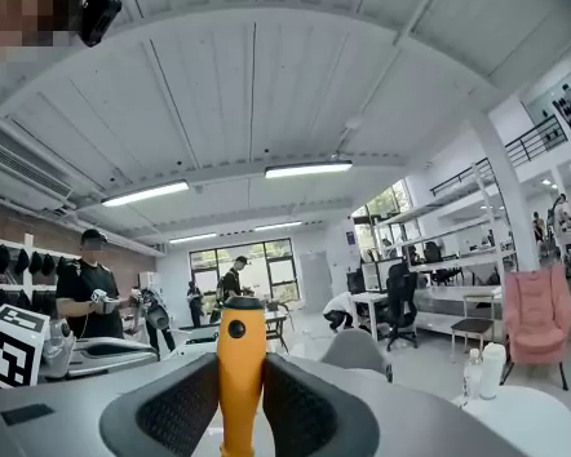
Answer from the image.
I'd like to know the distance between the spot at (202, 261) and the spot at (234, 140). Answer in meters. Just about 3.108 m.
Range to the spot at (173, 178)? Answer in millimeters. Roughly 2513 mm.
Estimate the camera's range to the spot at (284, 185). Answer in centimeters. It's roughly 372.0 cm from the lens.
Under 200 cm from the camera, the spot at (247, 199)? nope
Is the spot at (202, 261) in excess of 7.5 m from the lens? nope
